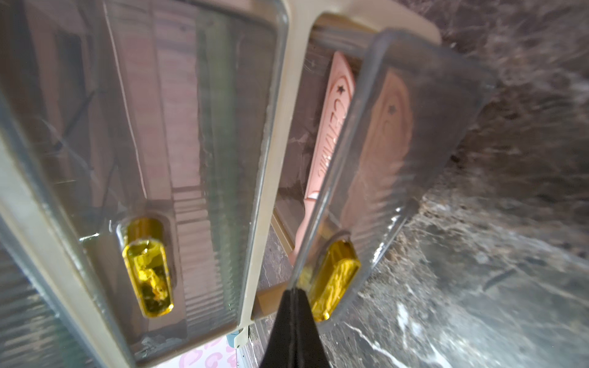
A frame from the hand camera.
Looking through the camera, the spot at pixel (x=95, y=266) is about 84 mm away.
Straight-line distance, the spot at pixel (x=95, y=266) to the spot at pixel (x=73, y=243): 14 mm.
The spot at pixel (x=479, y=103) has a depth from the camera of 90 mm.
